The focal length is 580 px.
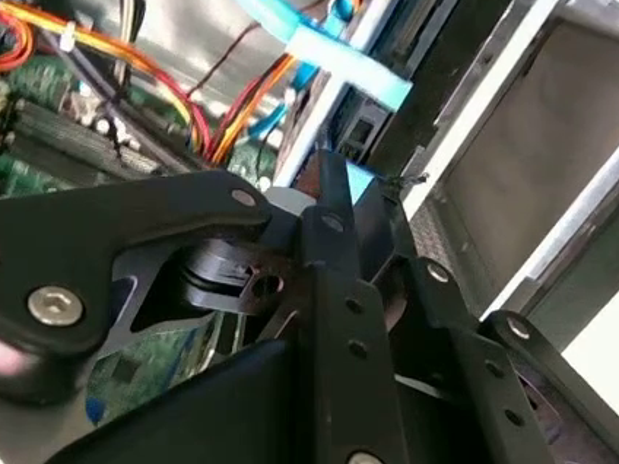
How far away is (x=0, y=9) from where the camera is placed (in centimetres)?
21.8

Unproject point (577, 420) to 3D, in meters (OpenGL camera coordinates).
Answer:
(0.046, -0.032, -0.098)

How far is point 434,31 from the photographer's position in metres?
0.162

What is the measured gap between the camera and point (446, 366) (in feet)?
0.309

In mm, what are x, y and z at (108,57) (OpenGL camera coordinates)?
(-87, 76, -249)

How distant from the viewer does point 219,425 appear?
69 millimetres

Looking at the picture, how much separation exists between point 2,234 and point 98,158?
257 millimetres

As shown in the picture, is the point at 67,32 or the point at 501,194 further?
the point at 501,194

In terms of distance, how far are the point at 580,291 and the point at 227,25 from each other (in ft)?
0.735

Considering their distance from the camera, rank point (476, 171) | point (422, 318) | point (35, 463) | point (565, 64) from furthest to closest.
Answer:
point (476, 171) > point (565, 64) > point (422, 318) > point (35, 463)

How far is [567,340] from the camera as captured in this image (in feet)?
0.598

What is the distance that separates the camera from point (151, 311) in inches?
4.05

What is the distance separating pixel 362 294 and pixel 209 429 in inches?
1.46

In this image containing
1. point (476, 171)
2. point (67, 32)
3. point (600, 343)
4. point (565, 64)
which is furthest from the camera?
point (600, 343)

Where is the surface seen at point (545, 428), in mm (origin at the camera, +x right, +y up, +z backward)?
(42, -35, -103)

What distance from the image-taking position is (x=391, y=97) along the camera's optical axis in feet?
0.511

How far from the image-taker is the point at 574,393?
103mm

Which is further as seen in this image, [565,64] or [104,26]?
[104,26]

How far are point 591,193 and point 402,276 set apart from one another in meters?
0.081

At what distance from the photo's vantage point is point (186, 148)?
0.257 metres

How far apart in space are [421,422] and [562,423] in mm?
33

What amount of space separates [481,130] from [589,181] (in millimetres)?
160
